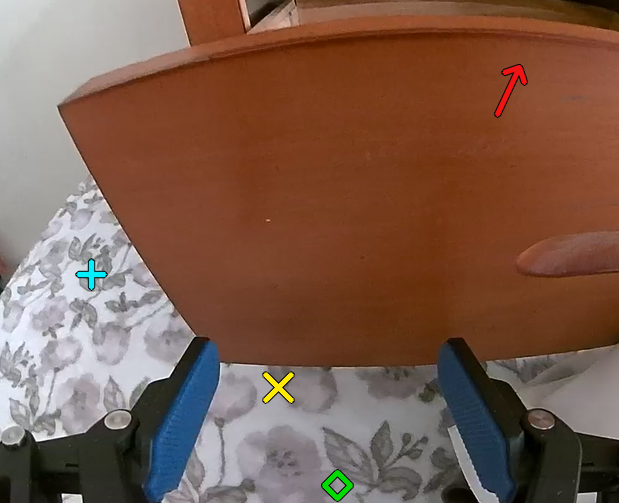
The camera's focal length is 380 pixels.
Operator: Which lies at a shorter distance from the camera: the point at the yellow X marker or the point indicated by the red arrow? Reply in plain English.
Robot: Between the point at the yellow X marker and the point indicated by the red arrow, the one that comes first in depth is the point indicated by the red arrow.
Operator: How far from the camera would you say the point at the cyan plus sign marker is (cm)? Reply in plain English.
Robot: Measured from the camera, the point at the cyan plus sign marker is 43.5 cm away.
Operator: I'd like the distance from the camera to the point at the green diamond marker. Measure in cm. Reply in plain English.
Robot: From the viewpoint of this photo, the point at the green diamond marker is 23.6 cm away.
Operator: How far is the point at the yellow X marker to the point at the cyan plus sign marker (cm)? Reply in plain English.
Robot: The vector from the point at the yellow X marker to the point at the cyan plus sign marker has a length of 29.9 cm.
